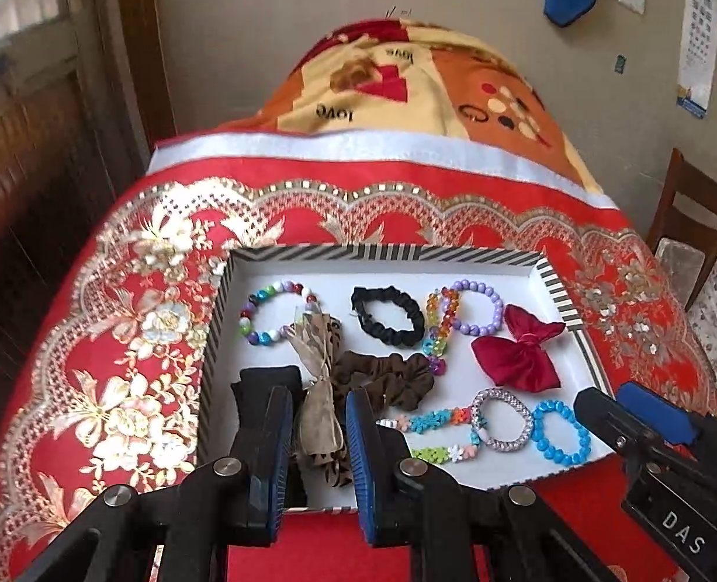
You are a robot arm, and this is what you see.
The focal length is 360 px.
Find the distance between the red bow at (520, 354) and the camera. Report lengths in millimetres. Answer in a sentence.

From the lens, the red bow at (520, 354) is about 288 millimeters away.

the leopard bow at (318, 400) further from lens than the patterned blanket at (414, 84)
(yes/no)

No

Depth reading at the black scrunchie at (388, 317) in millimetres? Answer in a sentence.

The camera depth at the black scrunchie at (388, 317) is 324 millimeters.

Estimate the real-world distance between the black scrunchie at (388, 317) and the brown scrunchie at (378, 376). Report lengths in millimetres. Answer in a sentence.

distance from the black scrunchie at (388, 317) to the brown scrunchie at (378, 376) is roughly 72 millimeters

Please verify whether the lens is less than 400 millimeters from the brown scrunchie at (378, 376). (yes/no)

Yes

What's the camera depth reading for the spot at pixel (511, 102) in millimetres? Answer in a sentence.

The image puts the spot at pixel (511, 102) at a depth of 528 millimeters.

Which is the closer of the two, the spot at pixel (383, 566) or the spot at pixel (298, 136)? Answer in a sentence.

Checking the spot at pixel (383, 566) against the spot at pixel (298, 136), the one with less depth is the spot at pixel (383, 566).

